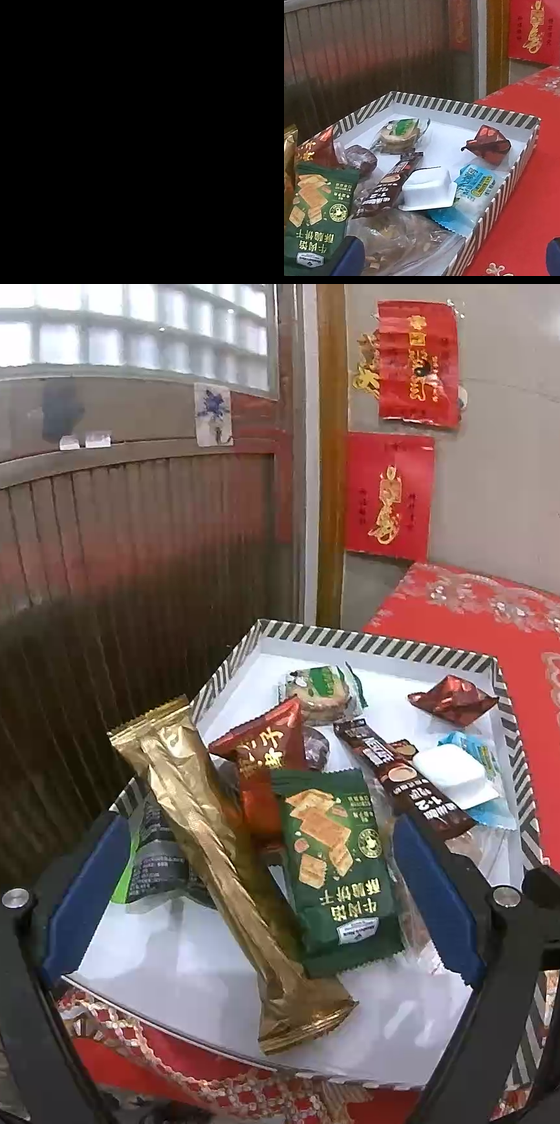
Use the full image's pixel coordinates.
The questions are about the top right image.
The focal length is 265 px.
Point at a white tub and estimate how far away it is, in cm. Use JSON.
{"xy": [428, 190], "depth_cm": 18.8}
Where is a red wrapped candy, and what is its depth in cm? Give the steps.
Location: (490, 145)
Endpoints: (474, 137), (507, 154)
Apparent size = sqrt((507 - 474)^2 + (154 - 137)^2) = 37 px
Actual size: about 3.6 cm
Distance from the camera = focal length * actual size / apparent size = 265 * 3.6 / 37 = 25.8 cm
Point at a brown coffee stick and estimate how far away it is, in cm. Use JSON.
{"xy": [389, 188], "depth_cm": 19.0}
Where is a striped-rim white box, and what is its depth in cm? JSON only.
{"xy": [492, 216], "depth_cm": 19.6}
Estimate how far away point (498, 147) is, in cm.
25.0
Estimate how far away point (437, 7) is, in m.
0.551
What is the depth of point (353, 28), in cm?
41.8
